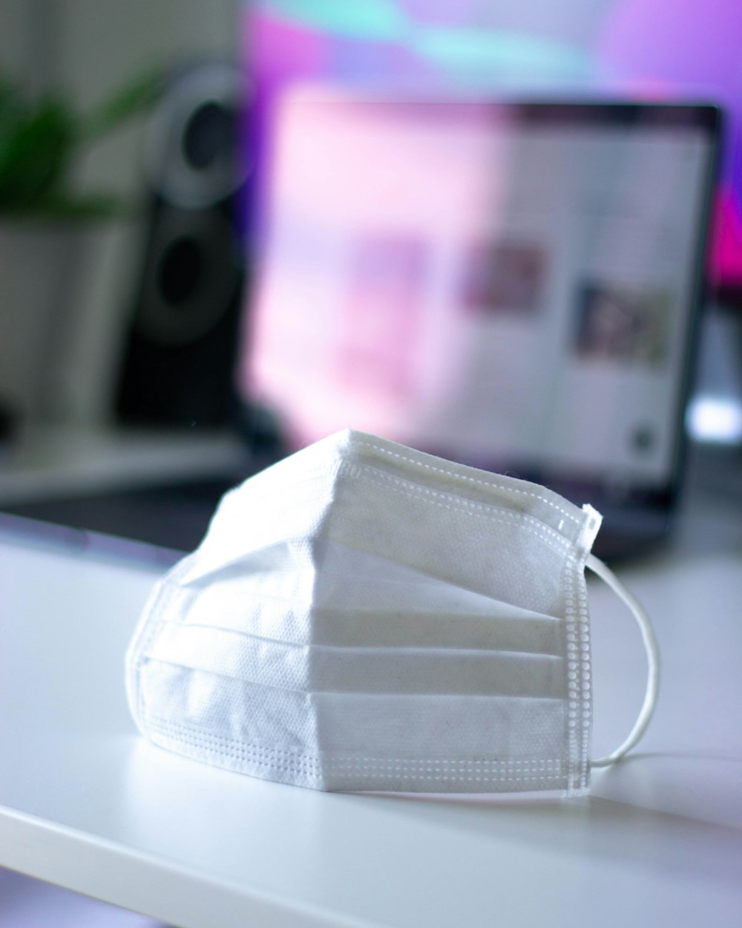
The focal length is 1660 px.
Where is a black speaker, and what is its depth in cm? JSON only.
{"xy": [189, 257], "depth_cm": 115.3}
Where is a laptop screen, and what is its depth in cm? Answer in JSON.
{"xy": [485, 280], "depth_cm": 89.6}
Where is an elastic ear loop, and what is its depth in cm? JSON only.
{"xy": [650, 660], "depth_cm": 55.4}
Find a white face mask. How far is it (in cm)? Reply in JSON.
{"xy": [379, 628], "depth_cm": 53.1}
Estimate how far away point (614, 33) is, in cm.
97.2
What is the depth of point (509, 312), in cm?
88.3
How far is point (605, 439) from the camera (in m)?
0.843
